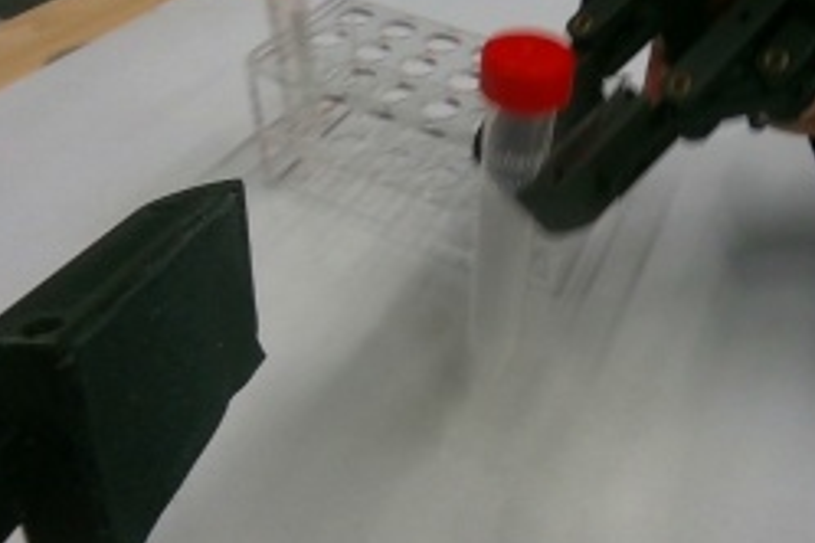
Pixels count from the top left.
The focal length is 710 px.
Query: What's the z-distance of the red cap at pixel (528, 57) from the camera?
Result: 15.6 cm.
Query: Could you tell me whether the red cap at pixel (528, 57) would fit into a gap 1 cm wide? Reply YES or NO.
Result: NO.
